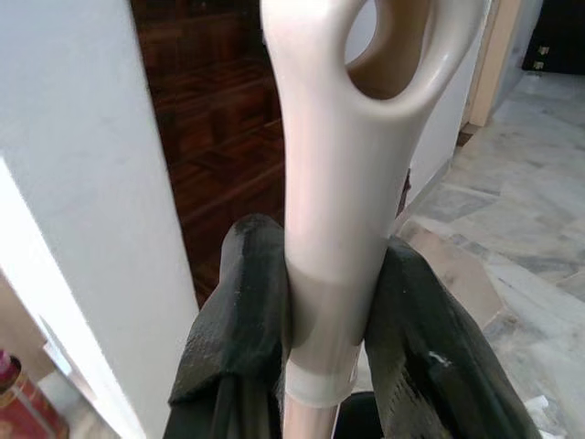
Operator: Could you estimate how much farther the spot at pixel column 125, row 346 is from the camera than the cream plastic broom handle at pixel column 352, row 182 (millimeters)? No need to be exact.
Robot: With the cream plastic broom handle at pixel column 352, row 182 set to zero depth, the spot at pixel column 125, row 346 sits at 436 millimetres.
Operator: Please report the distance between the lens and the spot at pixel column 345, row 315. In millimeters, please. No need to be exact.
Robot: The image puts the spot at pixel column 345, row 315 at a depth of 77 millimetres.
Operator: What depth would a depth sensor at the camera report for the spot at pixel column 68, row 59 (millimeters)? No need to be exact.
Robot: The camera sees the spot at pixel column 68, row 59 at a depth of 333 millimetres.
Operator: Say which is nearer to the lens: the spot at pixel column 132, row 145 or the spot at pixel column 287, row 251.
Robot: In this photo, of the spot at pixel column 132, row 145 and the spot at pixel column 287, row 251, the one closer to the camera is the spot at pixel column 287, row 251.
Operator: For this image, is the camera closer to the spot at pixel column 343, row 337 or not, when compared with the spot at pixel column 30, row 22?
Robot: Yes
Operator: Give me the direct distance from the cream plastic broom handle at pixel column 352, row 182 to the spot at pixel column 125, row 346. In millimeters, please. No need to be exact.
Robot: The estimated distance from the spot at pixel column 125, row 346 to the cream plastic broom handle at pixel column 352, row 182 is 526 millimetres.
